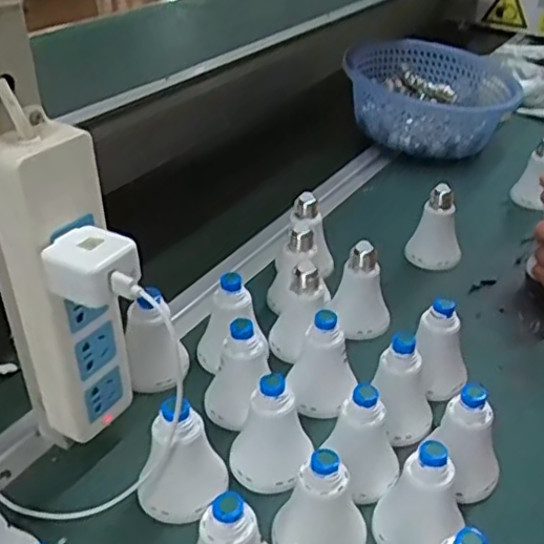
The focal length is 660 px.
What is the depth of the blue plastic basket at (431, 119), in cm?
106.6
